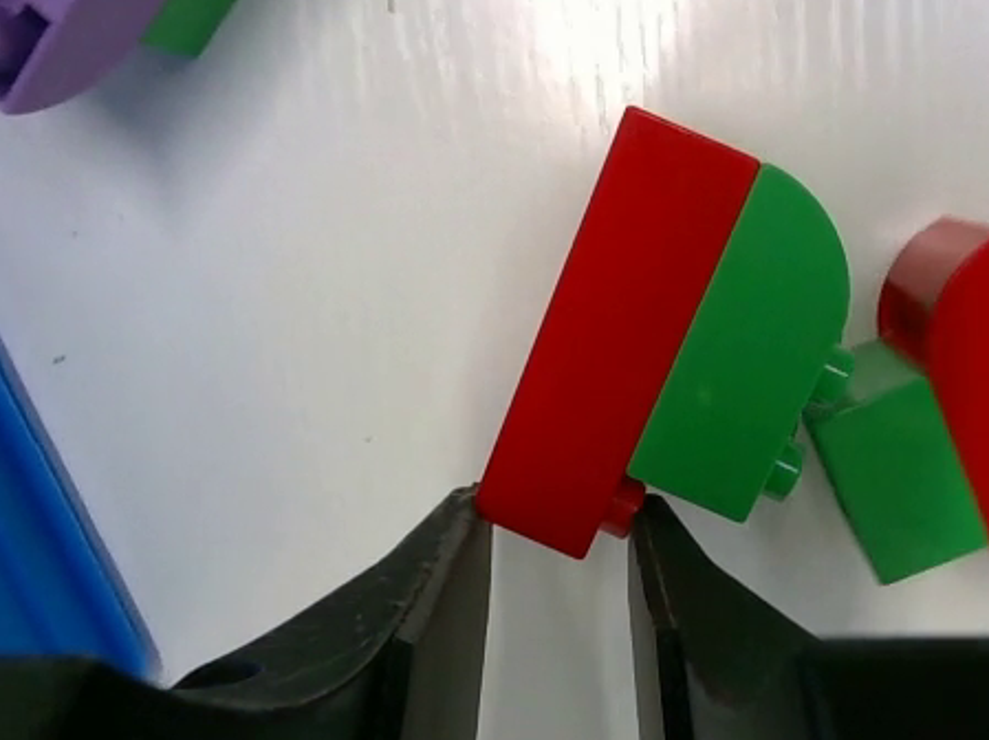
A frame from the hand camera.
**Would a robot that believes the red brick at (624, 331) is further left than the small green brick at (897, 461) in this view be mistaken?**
no

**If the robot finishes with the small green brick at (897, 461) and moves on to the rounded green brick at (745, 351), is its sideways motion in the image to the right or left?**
left

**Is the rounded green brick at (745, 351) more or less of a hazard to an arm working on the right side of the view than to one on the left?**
more

